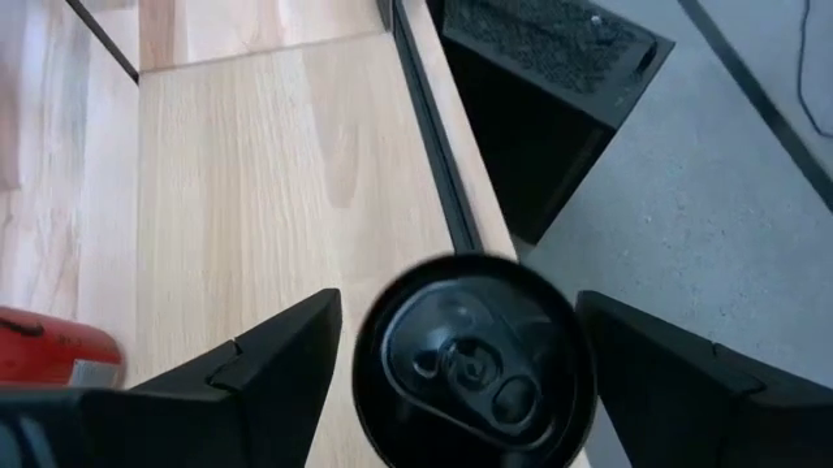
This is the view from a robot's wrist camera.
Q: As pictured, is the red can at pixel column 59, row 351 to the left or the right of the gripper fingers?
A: Left.
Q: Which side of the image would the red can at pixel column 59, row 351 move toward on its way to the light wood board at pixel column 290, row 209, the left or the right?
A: Right.
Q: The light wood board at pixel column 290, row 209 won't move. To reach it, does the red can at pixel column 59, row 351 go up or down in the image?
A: Up.
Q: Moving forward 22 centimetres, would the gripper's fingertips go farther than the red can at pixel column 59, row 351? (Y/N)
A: Y.
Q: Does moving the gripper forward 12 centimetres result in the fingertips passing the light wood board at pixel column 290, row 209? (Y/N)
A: N.
